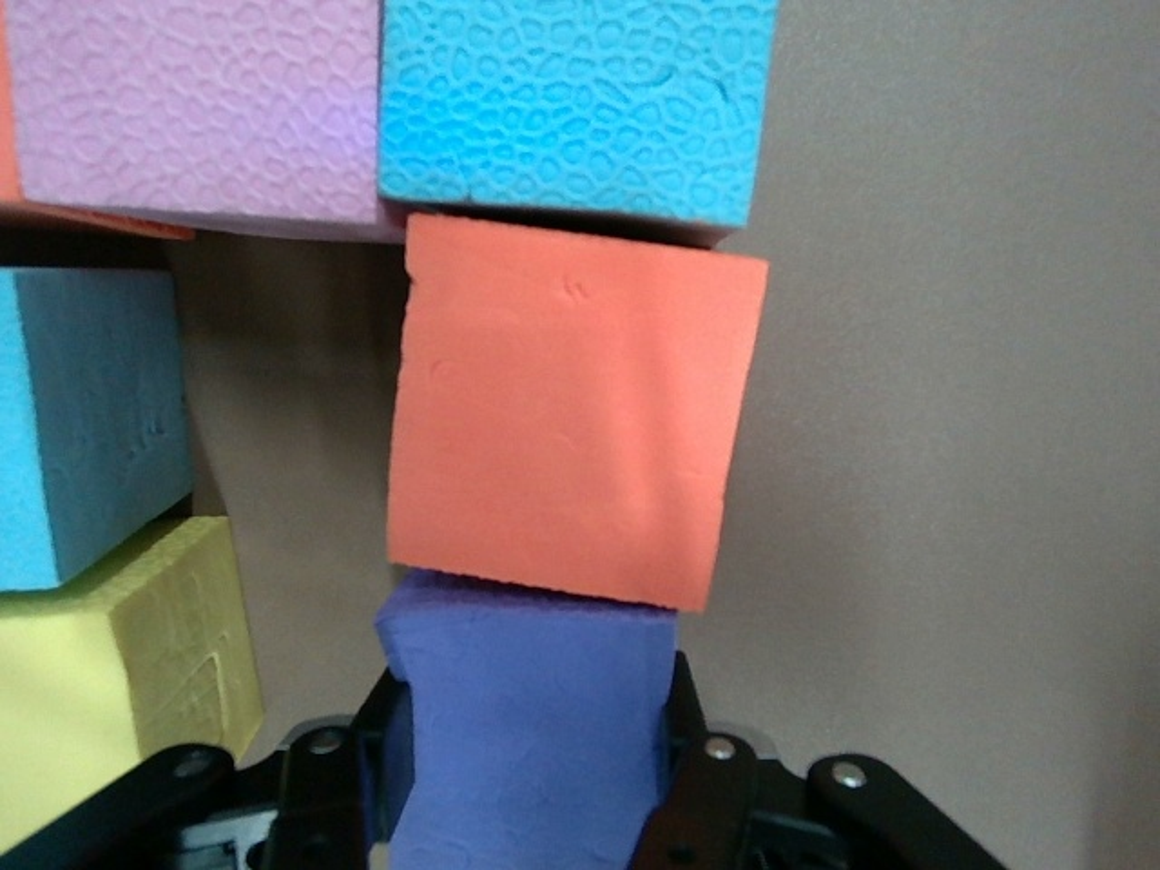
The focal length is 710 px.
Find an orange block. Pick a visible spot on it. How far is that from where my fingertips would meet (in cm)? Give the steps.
Where the fingertips would meet: pixel (541, 708), depth ≈ 16.4 cm
Orange block: pixel (571, 426), depth ≈ 11.7 cm
Ahead = object depth − fingertip depth = 11.7 − 16.4 = -4.7 cm
Right of the fingertips ≈ 0.8 cm
Down from the fingertips ≈ -6.5 cm
Straight-line distance = √(ahead² + right² + down²) = √((-4.7)² + 0.8² + (-6.5)²) = 8.1 cm
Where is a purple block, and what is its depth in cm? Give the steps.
Pixel: (526, 725)
Edge pixels: (414, 720), (662, 720)
Size in pixels = 662 − 414 = 248 px
True size ≈ 4.9 cm
Depth = focal length × true size ÷ size in pixels = 710 × 4.9 ÷ 248 = 14.0 cm
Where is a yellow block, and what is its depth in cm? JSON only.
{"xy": [120, 680], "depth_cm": 13.6}
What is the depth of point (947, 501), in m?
0.174
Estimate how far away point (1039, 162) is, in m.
0.155
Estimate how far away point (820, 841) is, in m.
0.102
